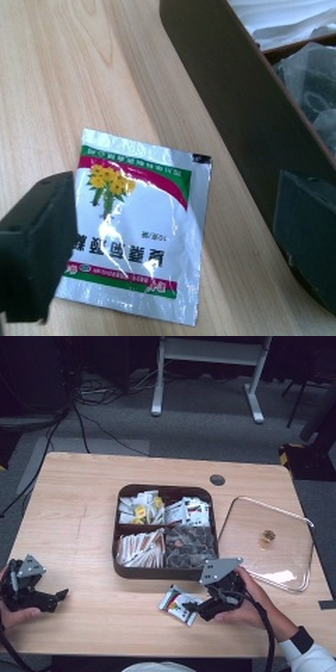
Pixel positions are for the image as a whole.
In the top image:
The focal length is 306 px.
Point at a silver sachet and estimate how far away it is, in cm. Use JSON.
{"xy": [135, 224], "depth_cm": 14.7}
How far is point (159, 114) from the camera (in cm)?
17.8
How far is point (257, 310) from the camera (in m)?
0.135
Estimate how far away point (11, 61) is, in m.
0.191
